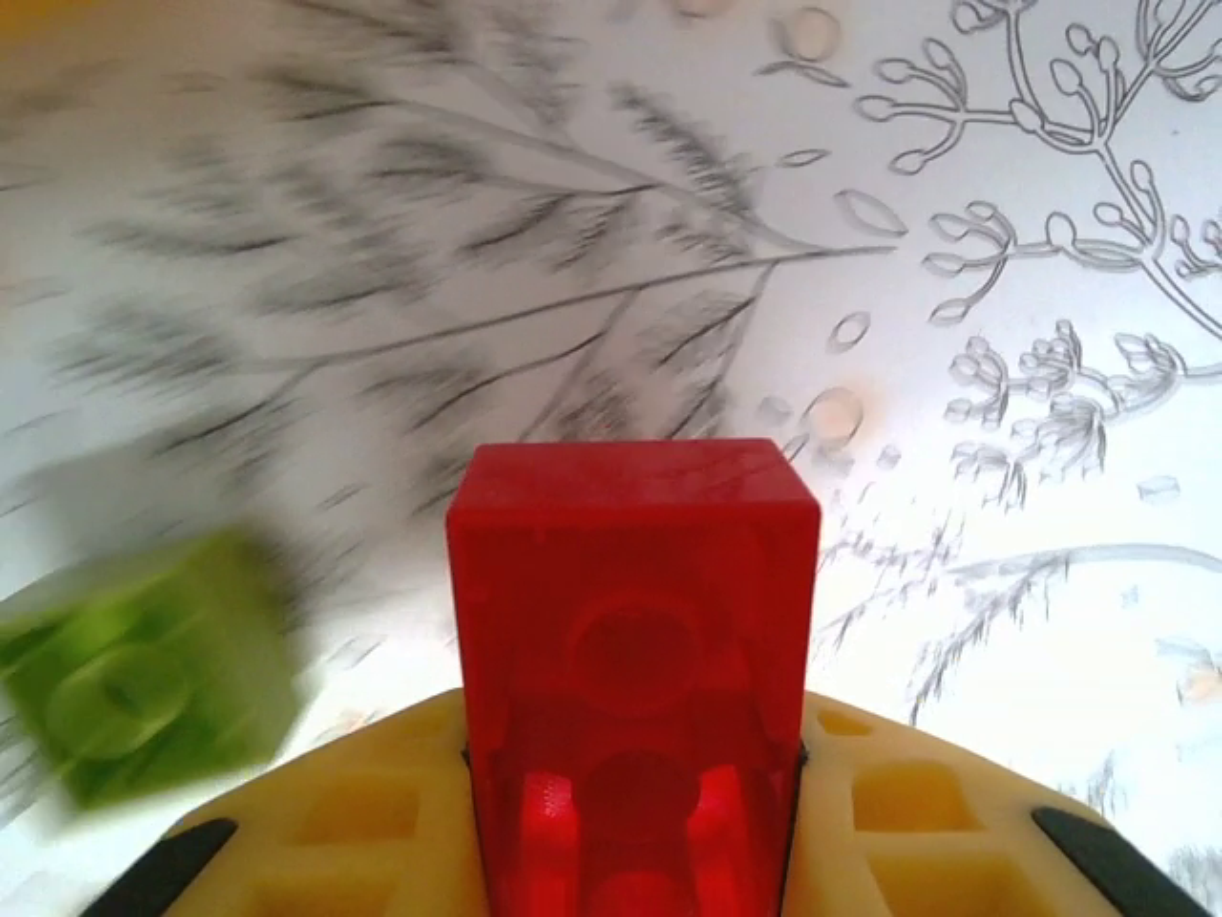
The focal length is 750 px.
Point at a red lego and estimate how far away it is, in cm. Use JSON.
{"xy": [634, 577], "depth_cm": 6.5}
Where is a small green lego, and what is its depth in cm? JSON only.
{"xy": [146, 667], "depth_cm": 10.0}
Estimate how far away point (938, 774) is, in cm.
6.8
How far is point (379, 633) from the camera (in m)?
0.12
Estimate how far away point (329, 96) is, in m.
0.10
